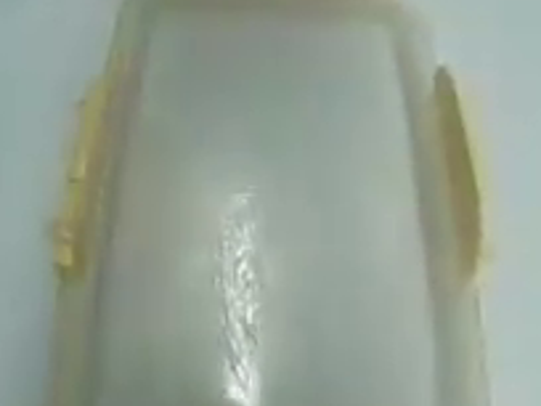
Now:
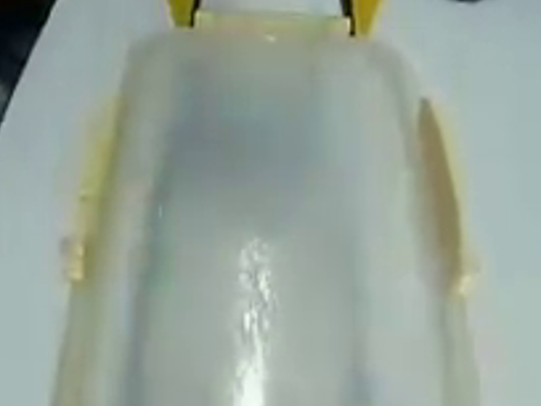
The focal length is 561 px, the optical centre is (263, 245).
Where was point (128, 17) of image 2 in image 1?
out of view
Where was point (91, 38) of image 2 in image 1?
out of view
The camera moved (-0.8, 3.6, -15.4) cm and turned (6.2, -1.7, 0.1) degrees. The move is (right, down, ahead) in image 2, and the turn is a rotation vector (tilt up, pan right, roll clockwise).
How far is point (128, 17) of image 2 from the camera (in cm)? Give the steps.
Same point in image 1: out of view, so can't triangulate
Depth ~ 40.0 cm
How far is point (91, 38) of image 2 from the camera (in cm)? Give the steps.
Same point in image 1: out of view, so can't triangulate
Depth ~ 38.4 cm
